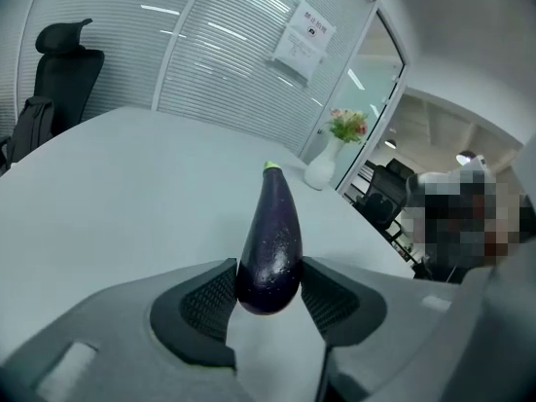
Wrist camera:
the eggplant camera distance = 8.9 centimetres.
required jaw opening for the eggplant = 4.0 centimetres.
